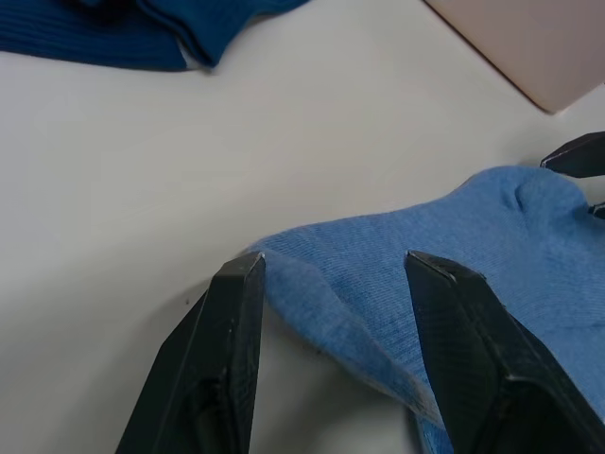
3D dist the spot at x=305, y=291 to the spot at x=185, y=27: 12.5cm
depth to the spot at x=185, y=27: 15.9cm
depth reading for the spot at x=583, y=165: 23.5cm
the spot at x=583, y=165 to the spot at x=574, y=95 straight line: 15.8cm
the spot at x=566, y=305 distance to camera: 17.4cm
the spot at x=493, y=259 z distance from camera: 17.0cm
